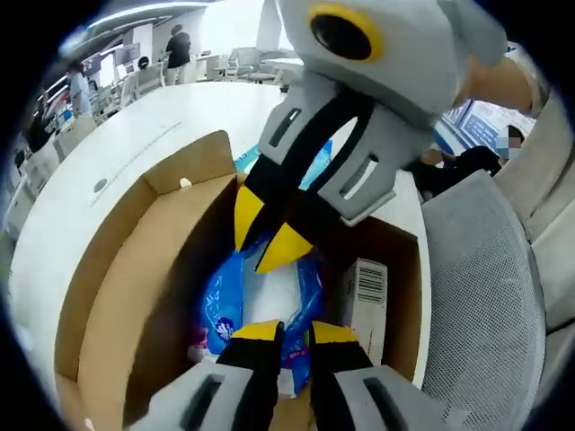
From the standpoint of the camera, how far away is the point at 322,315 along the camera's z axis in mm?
126

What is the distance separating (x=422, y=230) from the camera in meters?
0.265

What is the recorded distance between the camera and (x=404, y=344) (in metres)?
0.096

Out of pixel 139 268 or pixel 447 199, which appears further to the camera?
pixel 447 199

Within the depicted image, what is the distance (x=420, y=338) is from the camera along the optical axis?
0.166 m

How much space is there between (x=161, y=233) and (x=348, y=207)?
13.1 cm

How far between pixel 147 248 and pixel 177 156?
9.2cm

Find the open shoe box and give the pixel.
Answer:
[126,296]

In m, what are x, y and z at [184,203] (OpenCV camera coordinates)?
(-0.091, -0.025, 0.134)

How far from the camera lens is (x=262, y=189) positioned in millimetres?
103

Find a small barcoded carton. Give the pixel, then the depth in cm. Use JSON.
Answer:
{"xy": [364, 301], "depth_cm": 12.1}

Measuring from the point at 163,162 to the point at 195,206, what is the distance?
0.097m

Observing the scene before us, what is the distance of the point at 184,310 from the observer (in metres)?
0.103

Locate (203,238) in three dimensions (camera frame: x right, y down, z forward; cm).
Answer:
(-6.1, 0.3, 11.4)

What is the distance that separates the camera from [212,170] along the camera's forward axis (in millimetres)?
142

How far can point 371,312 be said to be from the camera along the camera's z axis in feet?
0.384

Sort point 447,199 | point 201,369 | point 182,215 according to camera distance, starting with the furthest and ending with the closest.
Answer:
1. point 447,199
2. point 182,215
3. point 201,369

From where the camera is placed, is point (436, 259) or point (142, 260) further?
point (436, 259)

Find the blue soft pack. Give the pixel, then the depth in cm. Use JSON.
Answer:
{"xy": [269, 305], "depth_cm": 12.2}

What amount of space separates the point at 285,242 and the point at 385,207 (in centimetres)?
22.8
